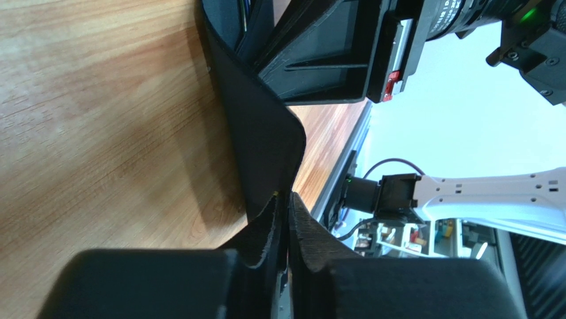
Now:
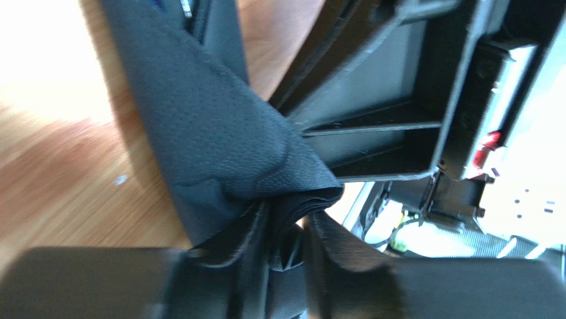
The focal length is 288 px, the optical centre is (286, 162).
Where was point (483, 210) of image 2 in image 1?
[416, 201]
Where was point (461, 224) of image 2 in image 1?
[404, 217]
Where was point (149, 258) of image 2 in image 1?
on the gripper
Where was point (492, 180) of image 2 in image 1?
[421, 177]
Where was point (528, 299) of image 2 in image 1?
on the gripper
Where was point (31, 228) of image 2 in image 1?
[177, 72]
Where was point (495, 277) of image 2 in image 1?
on the gripper
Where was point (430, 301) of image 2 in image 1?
on the gripper
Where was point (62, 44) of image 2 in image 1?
out of view
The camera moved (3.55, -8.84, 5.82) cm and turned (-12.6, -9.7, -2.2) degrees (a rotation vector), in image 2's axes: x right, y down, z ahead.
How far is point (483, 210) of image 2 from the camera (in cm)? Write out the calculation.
Match in image 1: (416, 201)
Lens distortion: small
Without the rotation = (416, 201) rotated by (12.6, 9.7, 2.2) degrees = (478, 144)
Parallax in y = 144 - 210 = -66 px
Pixels from centre = 144 - 162 = -18 px
Depth = (focal length × move down - pixels from centre × move ahead) / parallax = (288 × (-8.84) - (-18) × 5.82) / (-66) = (-2545.92 - (-104.76)) / (-66) = -2441.16 / (-66) = 37.0 cm
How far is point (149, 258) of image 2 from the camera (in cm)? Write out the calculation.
Match in image 1: it moves with the camera, so can't triangulate
Depth ≈ 3.9 cm
